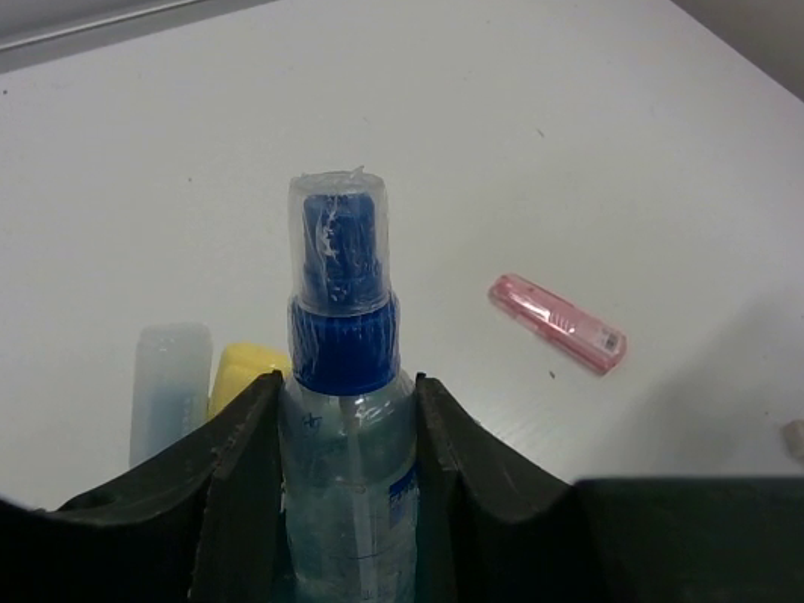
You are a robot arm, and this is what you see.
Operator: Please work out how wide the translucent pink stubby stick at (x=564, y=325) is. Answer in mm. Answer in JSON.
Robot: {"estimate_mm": 25}
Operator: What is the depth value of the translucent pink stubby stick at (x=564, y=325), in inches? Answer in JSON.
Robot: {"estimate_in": 14}
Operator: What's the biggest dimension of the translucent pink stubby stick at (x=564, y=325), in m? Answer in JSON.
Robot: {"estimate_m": 0.09}
